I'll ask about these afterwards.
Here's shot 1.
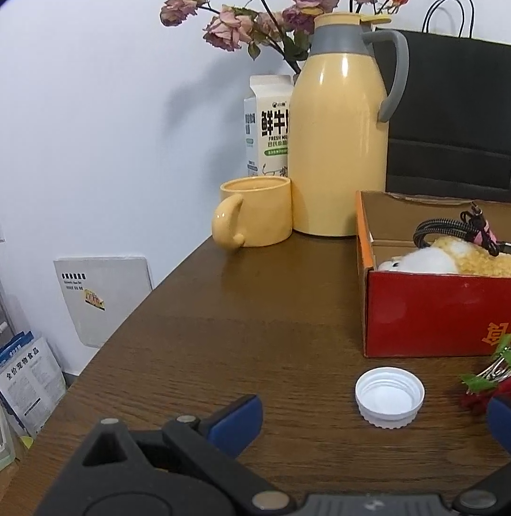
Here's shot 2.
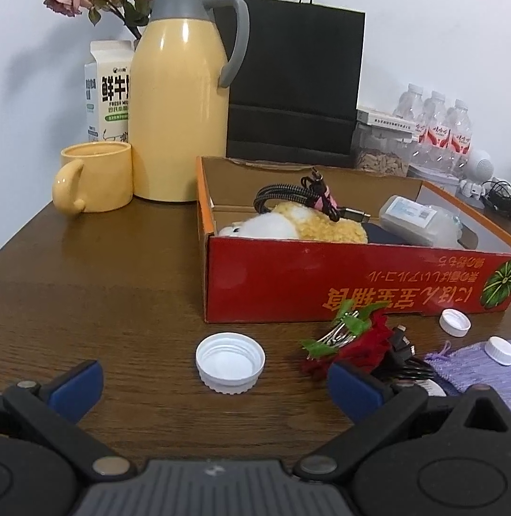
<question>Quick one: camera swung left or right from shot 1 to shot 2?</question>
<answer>right</answer>
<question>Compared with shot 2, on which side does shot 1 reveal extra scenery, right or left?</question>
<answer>left</answer>
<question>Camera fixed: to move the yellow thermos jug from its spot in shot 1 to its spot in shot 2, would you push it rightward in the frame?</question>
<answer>no</answer>
